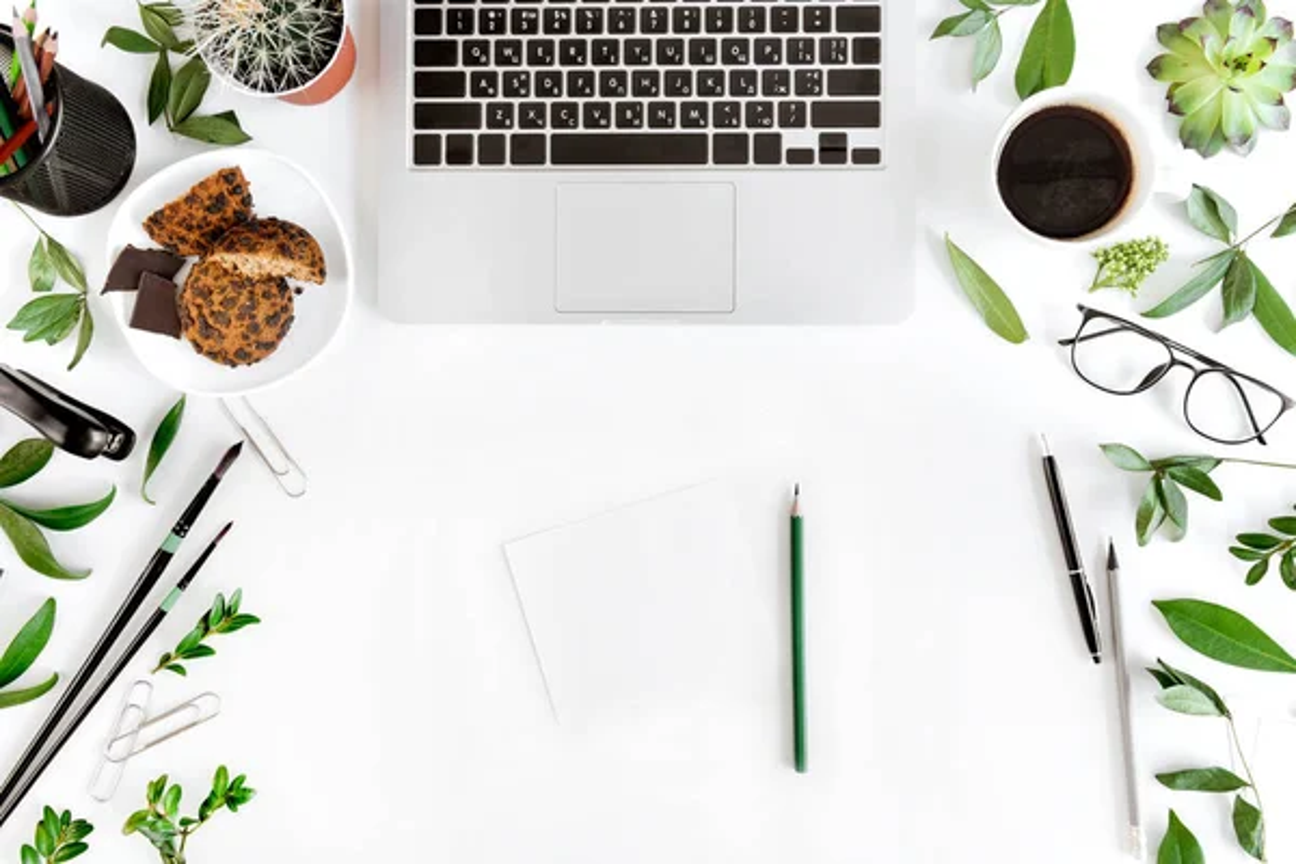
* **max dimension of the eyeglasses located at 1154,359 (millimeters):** 138
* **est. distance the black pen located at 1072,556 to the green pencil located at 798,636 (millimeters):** 169
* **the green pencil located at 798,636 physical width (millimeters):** 6
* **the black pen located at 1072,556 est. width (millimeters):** 9
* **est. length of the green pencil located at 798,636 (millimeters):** 170
